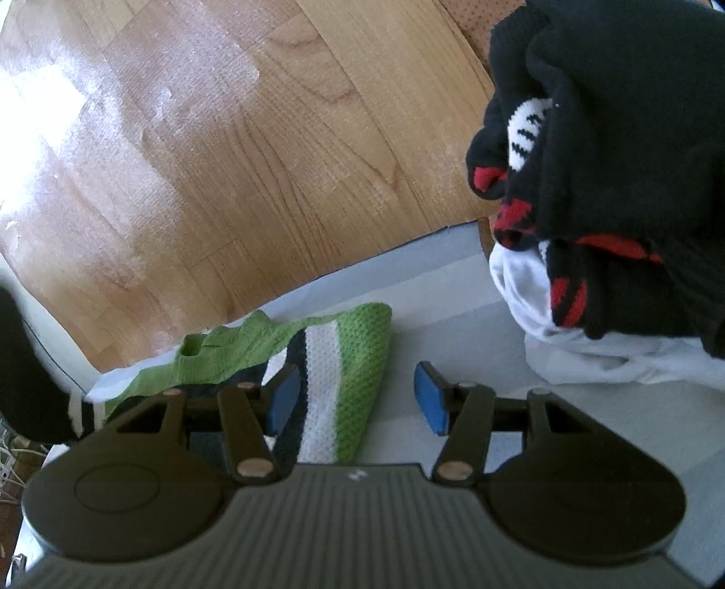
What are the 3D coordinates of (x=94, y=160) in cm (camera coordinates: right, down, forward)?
(-31.0, -16.5, 28.3)

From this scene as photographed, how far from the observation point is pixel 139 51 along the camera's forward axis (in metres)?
0.21

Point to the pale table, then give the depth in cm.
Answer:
(453, 290), 23.5 cm

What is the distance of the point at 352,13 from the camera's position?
0.20 m

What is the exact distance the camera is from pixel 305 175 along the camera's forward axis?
298 millimetres

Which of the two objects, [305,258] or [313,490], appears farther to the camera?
[305,258]

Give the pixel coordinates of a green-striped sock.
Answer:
(335, 363)

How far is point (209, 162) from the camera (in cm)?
29.3

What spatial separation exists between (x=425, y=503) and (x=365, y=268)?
27.3 centimetres

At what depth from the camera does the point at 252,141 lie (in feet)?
0.92

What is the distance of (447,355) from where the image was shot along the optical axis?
20.0cm

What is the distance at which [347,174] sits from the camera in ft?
0.97

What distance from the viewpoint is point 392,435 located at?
181 mm

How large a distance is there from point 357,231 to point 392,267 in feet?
0.19

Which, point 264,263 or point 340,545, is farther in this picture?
point 264,263

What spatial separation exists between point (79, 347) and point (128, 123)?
0.47m

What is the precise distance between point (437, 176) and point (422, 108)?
0.06m

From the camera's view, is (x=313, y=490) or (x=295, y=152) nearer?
(x=313, y=490)

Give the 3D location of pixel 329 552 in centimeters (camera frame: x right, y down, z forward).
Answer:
(-0.4, 3.6, 3.7)
